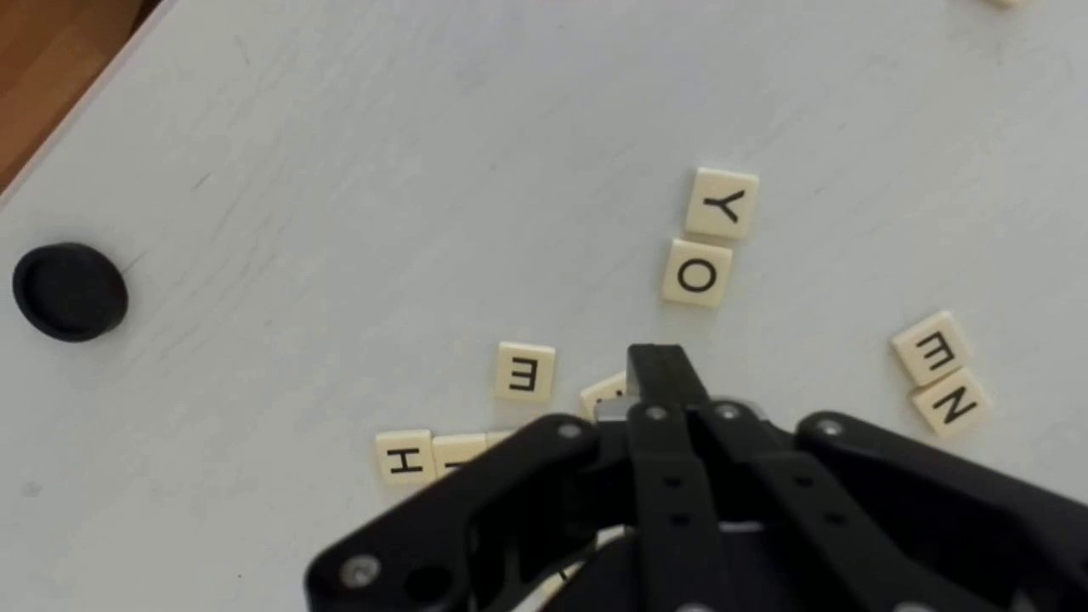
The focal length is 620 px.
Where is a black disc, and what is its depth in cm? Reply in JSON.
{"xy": [70, 290], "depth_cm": 19.6}
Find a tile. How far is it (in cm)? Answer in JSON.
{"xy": [931, 345], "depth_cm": 19.3}
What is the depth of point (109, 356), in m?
0.21
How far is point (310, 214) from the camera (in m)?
0.19
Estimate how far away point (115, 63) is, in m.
0.18
